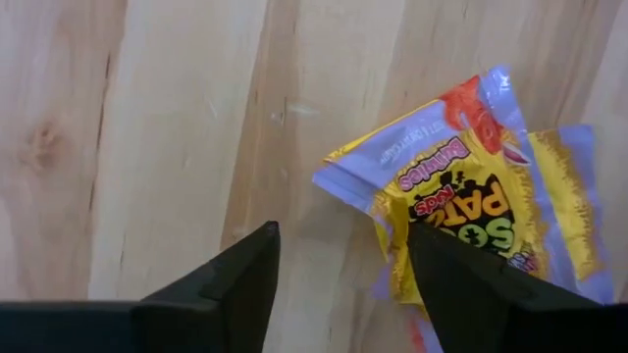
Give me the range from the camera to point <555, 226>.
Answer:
About 107 millimeters.
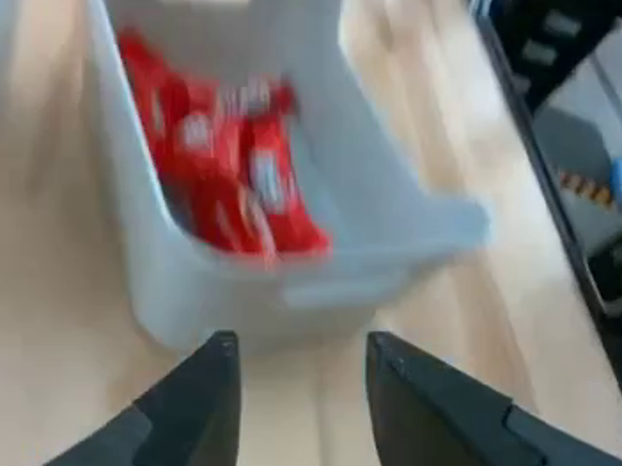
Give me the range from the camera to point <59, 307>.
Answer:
About 225 millimeters.
